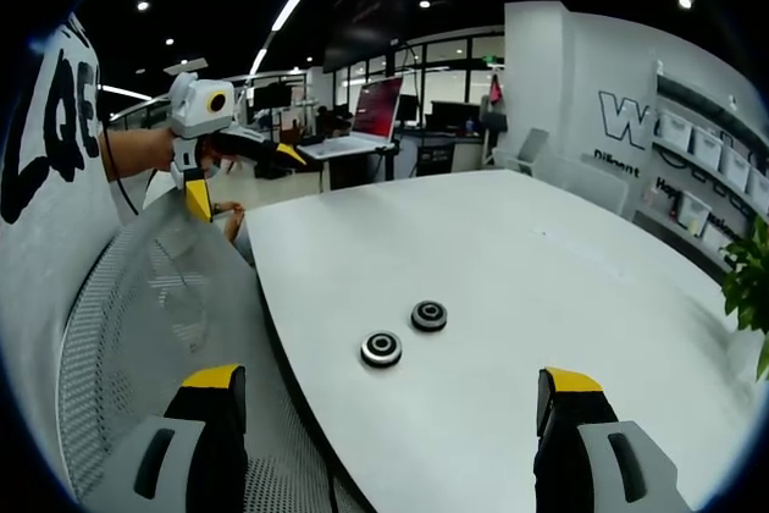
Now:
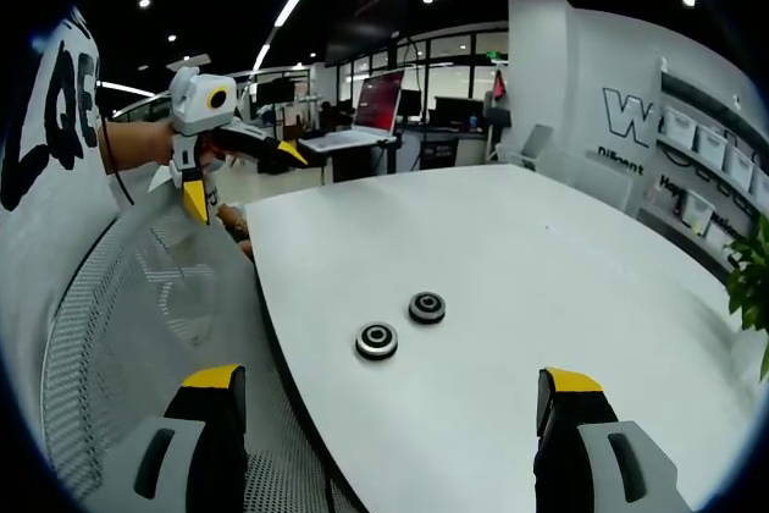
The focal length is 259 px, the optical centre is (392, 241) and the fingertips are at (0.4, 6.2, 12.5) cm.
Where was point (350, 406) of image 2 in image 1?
[356, 412]
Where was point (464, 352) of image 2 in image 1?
[465, 358]
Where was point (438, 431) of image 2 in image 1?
[442, 436]
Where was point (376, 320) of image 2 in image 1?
[380, 329]
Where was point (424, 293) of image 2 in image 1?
[426, 302]
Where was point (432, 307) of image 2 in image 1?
[434, 315]
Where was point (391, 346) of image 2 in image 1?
[395, 354]
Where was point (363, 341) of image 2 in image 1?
[368, 349]
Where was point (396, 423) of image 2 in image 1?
[401, 428]
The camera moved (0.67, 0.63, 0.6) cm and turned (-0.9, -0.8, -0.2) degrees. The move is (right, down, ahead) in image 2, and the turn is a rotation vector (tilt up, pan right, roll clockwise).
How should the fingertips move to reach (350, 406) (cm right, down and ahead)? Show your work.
Same point in image 1: (356, 412)
Lens distortion: too large to triangulate
Estimated depth ≈ 19.7 cm
Right of the camera ≈ -3.7 cm
Down from the camera ≈ 14.8 cm
From the fingertips = (right, down, depth) - fingertips = (-3.7, 14.8, 19.7) - (0.4, 6.2, 12.5) = (-4.1, 8.6, 7.2) cm
Between the fingers? no
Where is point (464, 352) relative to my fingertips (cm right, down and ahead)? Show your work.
Same point in image 1: (465, 358)
Lens distortion: small
Without the rotation = (465, 358) rotated by (0.9, 0.8, 0.2) degrees = (468, 354)
Parallax in x = 468 - 464 = 4 px, too small to triangulate
Estimated depth ≈ 25.5 cm
Right of the camera ≈ 7.8 cm
Down from the camera ≈ 12.0 cm
From the fingertips = (right, down, depth) - fingertips = (7.8, 12.0, 25.5) - (0.4, 6.2, 12.5) = (7.4, 5.8, 13.0) cm
Between the fingers? no
